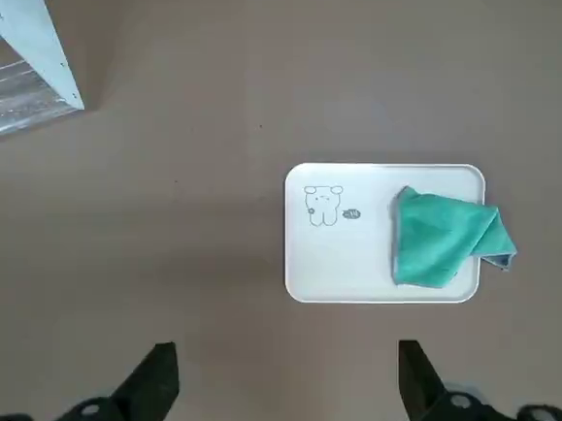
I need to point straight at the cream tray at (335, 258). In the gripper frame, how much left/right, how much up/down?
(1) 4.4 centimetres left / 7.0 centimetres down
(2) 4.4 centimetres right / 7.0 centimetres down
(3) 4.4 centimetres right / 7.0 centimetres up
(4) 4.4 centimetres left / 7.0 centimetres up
(2) 4.4 centimetres right / 7.0 centimetres down
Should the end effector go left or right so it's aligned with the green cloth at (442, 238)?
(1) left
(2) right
(2) right
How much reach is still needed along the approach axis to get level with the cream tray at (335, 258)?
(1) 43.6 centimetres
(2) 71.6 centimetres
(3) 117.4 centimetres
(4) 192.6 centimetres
(1) 43.6 centimetres
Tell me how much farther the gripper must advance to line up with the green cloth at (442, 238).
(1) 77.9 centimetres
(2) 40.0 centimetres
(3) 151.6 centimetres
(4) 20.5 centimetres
(2) 40.0 centimetres
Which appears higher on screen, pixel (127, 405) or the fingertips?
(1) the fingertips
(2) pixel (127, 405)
(1) the fingertips
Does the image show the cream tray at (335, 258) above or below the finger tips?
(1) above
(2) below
(1) above
